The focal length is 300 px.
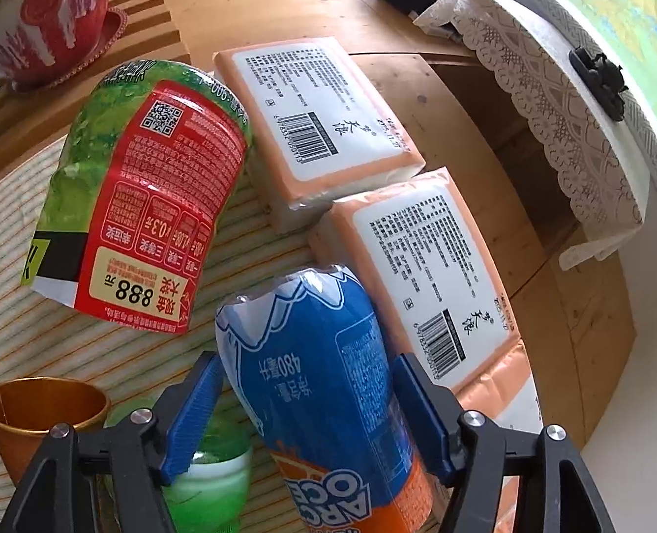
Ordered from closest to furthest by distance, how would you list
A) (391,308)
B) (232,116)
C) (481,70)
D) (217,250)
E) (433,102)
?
(232,116) → (391,308) → (217,250) → (433,102) → (481,70)

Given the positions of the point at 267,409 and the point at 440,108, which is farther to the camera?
the point at 440,108

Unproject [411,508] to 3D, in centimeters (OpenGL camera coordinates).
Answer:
(4.1, -10.9, -10.2)

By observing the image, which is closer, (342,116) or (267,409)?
(267,409)

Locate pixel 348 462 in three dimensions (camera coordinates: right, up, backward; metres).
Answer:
(0.009, -0.072, -0.095)

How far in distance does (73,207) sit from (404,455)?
0.152 m

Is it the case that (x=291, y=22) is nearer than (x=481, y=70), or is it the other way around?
(x=291, y=22)

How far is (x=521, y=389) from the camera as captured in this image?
14.1 centimetres

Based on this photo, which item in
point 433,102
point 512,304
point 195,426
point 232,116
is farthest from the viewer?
point 433,102

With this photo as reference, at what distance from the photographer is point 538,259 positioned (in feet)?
2.185

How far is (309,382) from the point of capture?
9.6cm

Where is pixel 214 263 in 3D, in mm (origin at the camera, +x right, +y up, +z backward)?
(-61, 2, -154)

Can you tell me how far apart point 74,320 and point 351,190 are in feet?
0.551

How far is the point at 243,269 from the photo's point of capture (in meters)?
0.158

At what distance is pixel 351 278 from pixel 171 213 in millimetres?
69

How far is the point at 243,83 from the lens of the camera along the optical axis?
0.133 metres

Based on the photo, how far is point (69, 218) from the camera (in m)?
0.067

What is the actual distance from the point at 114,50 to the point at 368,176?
0.937 ft

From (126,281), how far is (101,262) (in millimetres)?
10

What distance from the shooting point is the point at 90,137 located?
0.235 ft

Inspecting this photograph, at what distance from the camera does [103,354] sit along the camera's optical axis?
0.127 meters

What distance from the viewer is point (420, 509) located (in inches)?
4.14

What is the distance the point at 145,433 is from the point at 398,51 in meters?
0.954
